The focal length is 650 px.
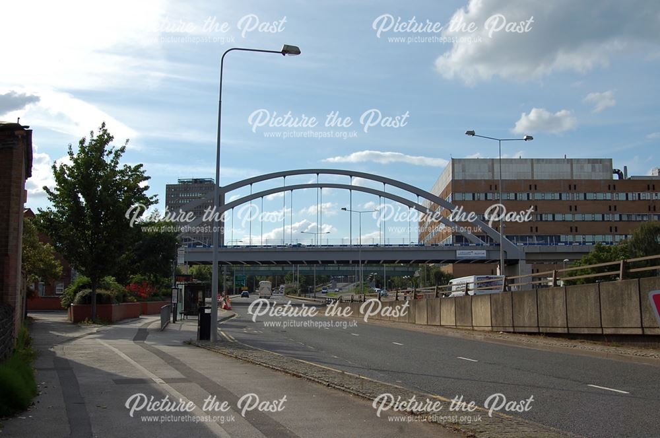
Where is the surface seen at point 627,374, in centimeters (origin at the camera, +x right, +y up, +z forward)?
(591, -309, 1288)

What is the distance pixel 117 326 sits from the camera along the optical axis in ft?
98.3

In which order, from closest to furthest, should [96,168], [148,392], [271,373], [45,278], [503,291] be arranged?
[148,392], [271,373], [503,291], [96,168], [45,278]

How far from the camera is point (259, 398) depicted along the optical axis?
1023cm

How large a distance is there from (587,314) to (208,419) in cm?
1445

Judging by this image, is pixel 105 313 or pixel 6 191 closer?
pixel 6 191

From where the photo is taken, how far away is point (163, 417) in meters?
9.03

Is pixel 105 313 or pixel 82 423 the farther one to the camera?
pixel 105 313

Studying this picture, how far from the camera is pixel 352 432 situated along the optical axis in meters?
7.89

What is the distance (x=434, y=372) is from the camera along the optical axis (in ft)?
46.7

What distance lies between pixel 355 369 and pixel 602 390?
18.1ft

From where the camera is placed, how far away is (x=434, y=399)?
9984 millimetres

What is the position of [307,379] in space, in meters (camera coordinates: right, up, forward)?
(-0.43, -3.03, 12.27)

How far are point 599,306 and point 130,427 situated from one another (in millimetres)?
14815

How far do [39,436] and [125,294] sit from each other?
35.7 m

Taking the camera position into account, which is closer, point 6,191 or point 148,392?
point 148,392

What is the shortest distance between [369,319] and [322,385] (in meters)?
33.0

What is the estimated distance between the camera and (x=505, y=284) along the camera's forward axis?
26.2 m

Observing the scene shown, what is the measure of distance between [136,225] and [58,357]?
17.5 m

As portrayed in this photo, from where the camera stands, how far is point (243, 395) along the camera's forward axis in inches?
416

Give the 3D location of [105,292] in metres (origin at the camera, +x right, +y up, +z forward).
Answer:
(-11.55, -3.80, 33.41)

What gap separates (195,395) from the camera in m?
10.6

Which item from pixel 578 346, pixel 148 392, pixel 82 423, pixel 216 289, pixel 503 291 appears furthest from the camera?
pixel 503 291
